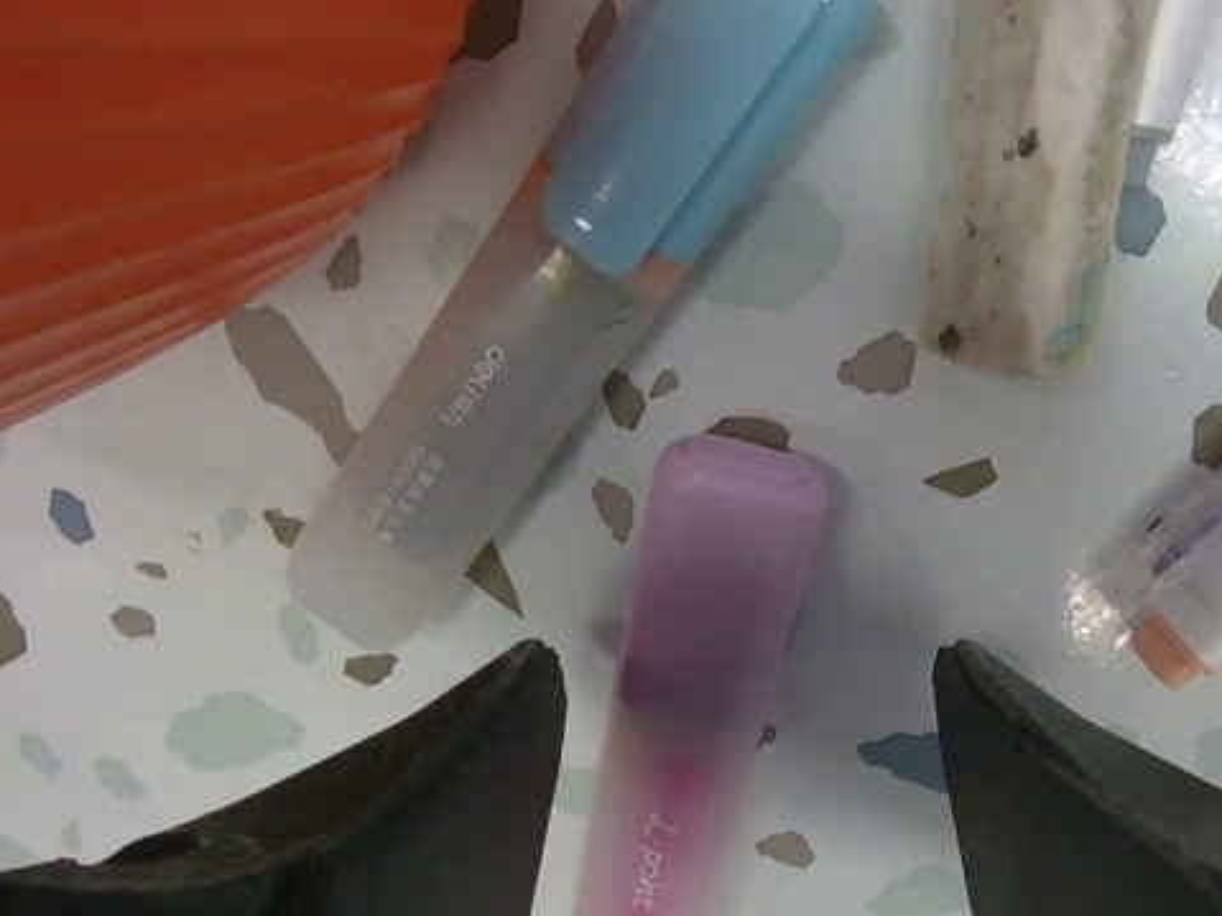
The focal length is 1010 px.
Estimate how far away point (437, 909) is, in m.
0.10
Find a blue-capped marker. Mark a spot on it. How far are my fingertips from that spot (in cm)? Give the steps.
Where the fingertips would meet: pixel (745, 664), depth ≈ 14.9 cm
Blue-capped marker: pixel (748, 24), depth ≈ 11.0 cm
Forward = object depth − fingertip depth = 11.0 − 14.9 = -3.9 cm
Right of the fingertips ≈ 0.1 cm
Down from the fingertips ≈ -7.5 cm
Distance = √(forward² + right² + down²) = √((-3.9)² + 0.1² + (-7.5)²) = 8.5 cm
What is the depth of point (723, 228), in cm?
13.6
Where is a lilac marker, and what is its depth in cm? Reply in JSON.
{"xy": [738, 509], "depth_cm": 13.3}
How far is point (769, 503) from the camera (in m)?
0.13
